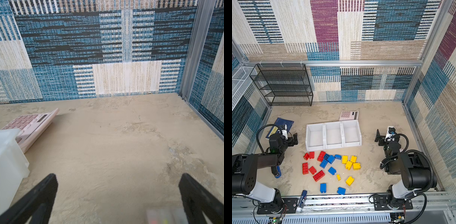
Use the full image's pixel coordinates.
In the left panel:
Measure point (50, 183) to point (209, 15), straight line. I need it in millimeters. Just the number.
510
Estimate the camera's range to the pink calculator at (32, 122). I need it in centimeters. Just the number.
32.9
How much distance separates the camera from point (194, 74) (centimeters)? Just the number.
42.8
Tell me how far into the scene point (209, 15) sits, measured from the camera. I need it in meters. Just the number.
0.342
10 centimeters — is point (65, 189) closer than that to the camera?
No.
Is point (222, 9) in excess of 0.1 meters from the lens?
Yes.
